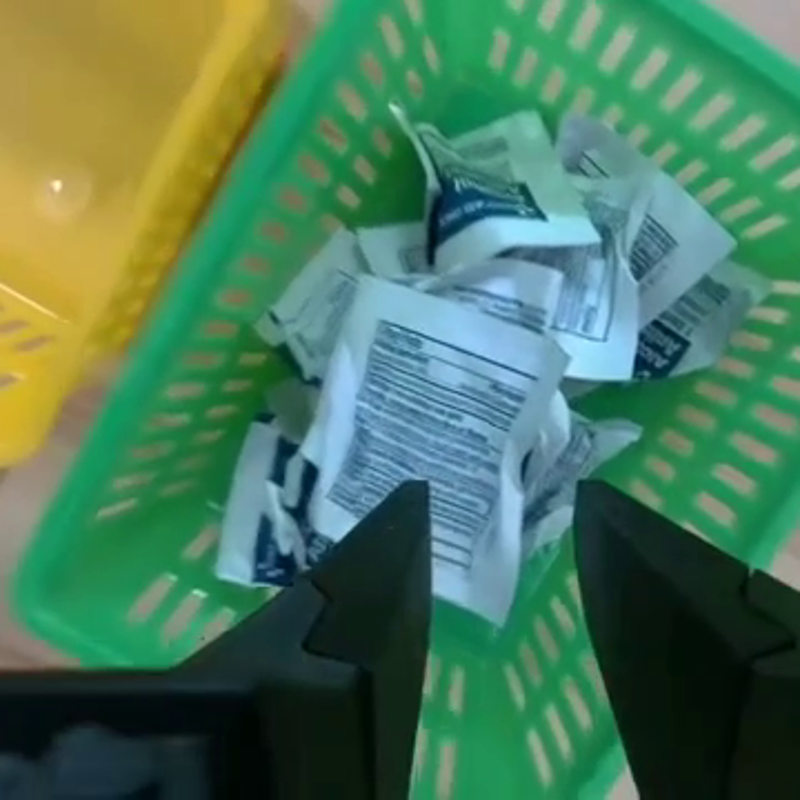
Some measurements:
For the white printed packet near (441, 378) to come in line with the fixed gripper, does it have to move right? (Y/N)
Y.
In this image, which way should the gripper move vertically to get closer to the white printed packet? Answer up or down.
Up.
